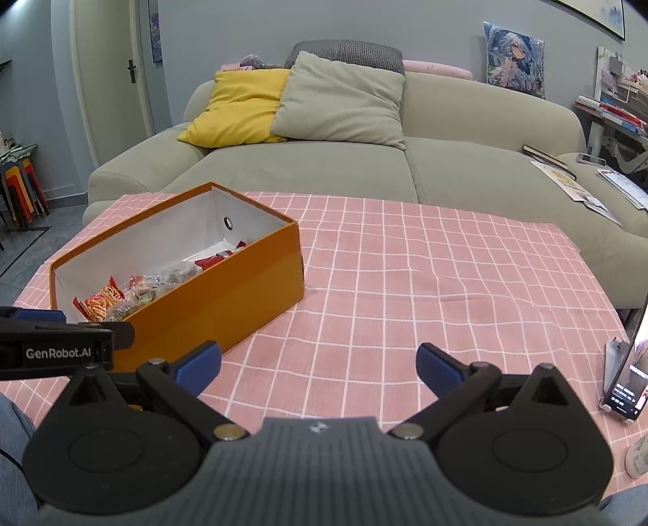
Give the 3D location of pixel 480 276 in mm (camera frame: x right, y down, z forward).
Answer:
(243, 3, 416)

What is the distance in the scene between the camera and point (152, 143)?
91.1 cm

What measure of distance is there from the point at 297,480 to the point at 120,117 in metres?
2.93

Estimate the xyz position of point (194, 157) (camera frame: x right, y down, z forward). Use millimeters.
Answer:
(-447, -413, 950)

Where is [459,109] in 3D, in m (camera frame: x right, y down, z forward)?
(0.564, -0.672, 1.005)

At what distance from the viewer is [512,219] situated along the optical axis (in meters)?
0.54

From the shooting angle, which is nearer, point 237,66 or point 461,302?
point 461,302

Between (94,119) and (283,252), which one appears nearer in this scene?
(283,252)

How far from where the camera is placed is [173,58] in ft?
3.83

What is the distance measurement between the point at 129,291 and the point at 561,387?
0.46 metres

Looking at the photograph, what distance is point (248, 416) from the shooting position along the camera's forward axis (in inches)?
10.64

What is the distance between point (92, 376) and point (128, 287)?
375 mm

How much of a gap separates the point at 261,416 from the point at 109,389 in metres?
0.23

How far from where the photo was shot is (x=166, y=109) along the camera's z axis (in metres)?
2.21

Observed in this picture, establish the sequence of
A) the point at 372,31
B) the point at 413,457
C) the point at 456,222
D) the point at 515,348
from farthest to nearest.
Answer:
the point at 372,31 → the point at 456,222 → the point at 515,348 → the point at 413,457

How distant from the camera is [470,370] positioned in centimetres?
8.7

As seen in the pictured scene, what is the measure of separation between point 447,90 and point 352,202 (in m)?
0.86

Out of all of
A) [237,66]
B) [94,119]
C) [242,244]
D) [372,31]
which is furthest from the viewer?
[94,119]

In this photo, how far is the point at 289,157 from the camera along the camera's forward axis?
2.687 ft

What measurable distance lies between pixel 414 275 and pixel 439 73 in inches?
45.01

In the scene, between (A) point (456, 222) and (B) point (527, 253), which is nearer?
(B) point (527, 253)

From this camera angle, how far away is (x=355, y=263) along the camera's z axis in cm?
45.1

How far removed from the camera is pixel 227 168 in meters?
0.80
